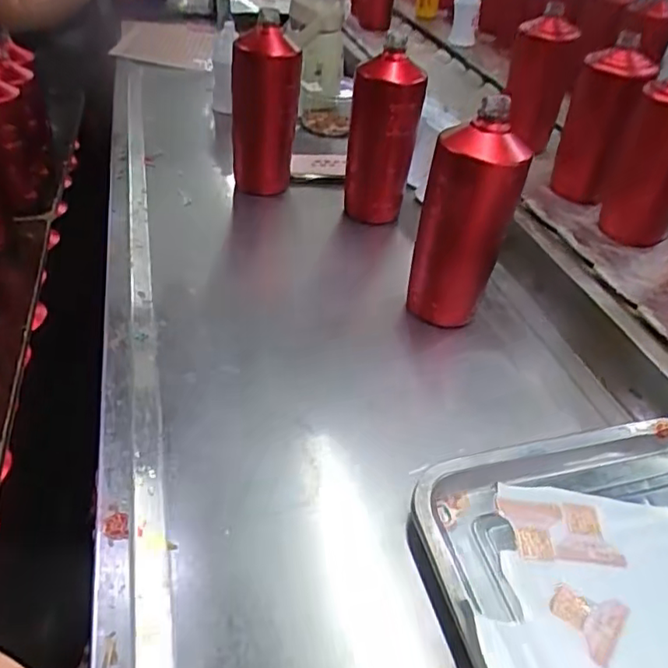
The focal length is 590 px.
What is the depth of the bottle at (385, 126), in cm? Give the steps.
Endpoints: (395, 30), (376, 224)
True size ≈ 24.2 cm
Apparent size = √((395 - 376)² + (224 - 30)²) = 195 px
Distance from the camera = focal length × true size / apparent size = 590 × 24.2 / 195 = 73.2 cm
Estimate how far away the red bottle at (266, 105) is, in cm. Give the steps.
Endpoints: (261, 13), (261, 196)
True size ≈ 24.0 cm
Apparent size = 196 - 13 = 183 px
Distance from the camera = focal length × true size / apparent size = 590 × 24.0 / 183 = 77.4 cm
